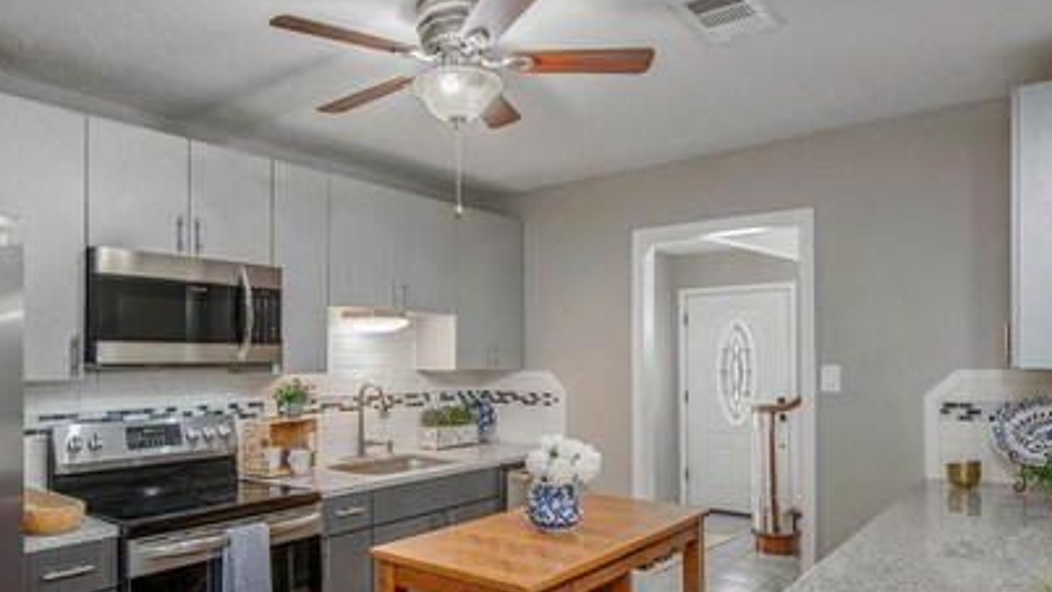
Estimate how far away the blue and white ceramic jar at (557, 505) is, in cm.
236.9
